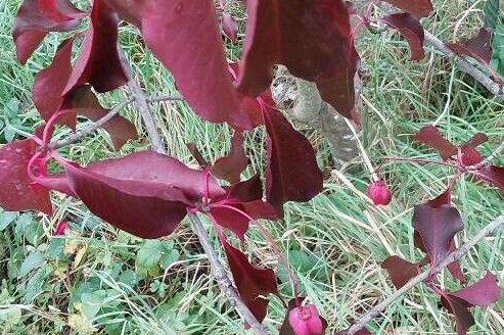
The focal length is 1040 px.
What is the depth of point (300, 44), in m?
0.30
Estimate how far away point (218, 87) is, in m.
0.30
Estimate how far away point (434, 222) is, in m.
0.55
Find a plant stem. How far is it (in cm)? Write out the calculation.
Position in the image: (424, 276)
Opposite edges: (342, 333), (502, 219)
Apparent span = √((502 - 342)² + (333 - 219)²) = 196 px
Physical span ≈ 9.8 cm
Depth = focal length × physical span / apparent span = 1040 × 9.8 / 196 = 52.0 cm
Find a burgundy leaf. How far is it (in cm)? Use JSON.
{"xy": [183, 5], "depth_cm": 28.5}
